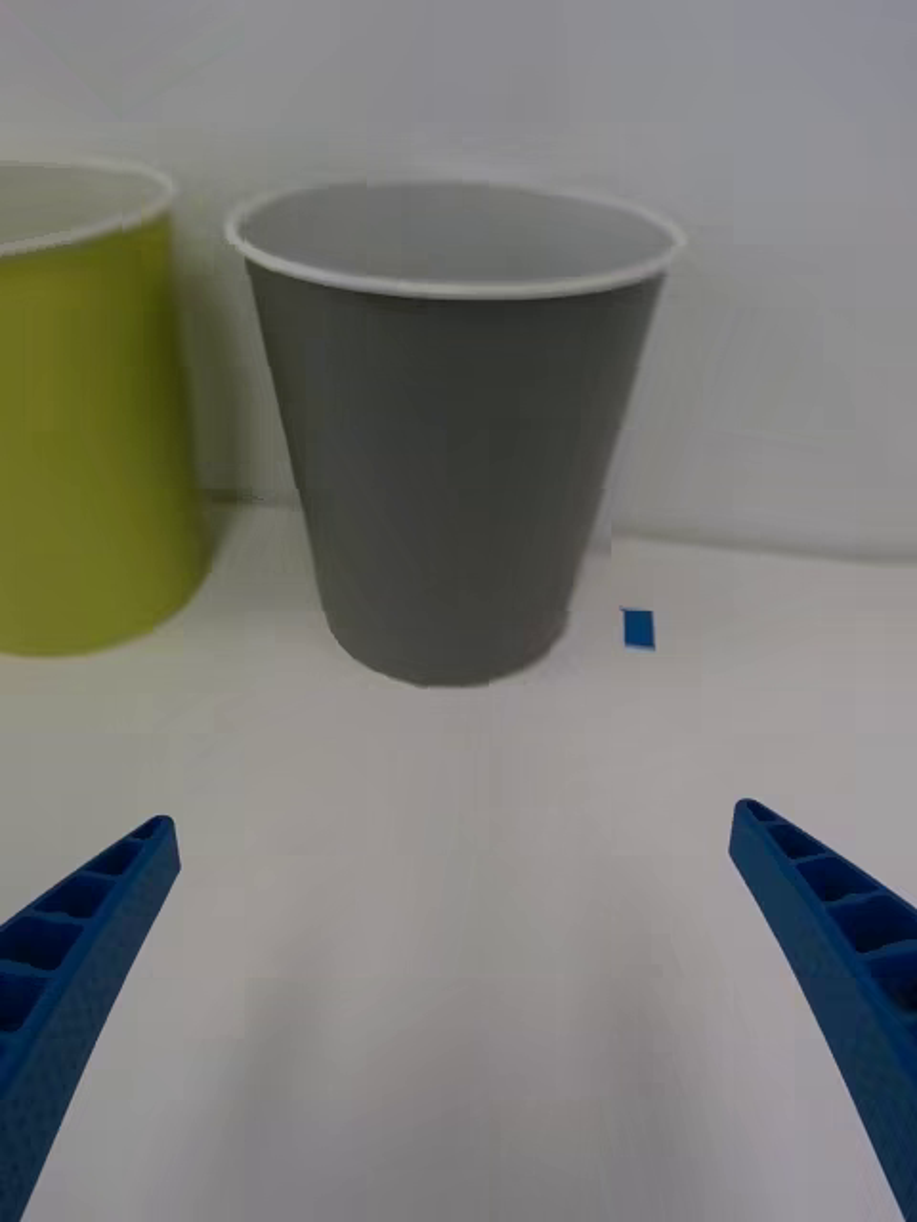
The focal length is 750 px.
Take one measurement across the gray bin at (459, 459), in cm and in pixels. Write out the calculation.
Real span ~ 27.9 cm
Edges: (454, 182), (454, 686)
Span in pixels = 686 - 182 = 504 px
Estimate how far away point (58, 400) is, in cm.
34.5
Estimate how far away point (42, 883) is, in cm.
32.6
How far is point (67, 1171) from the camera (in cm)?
24.9
